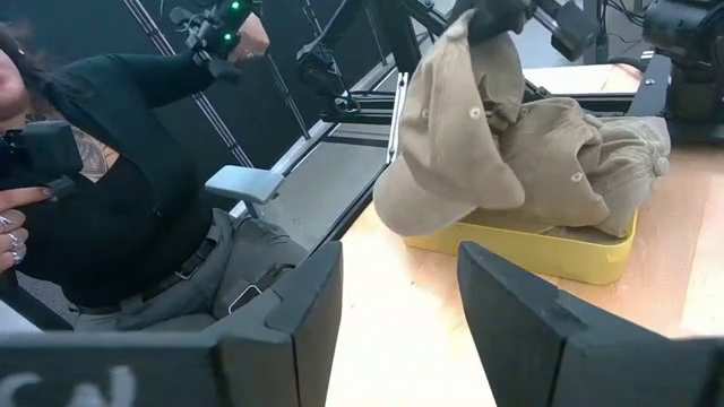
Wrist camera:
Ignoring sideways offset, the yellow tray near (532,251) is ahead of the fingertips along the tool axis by 22.0 cm.
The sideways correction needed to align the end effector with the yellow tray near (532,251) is 15.6 cm to the right.
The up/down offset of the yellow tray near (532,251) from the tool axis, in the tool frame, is 11.5 cm down.
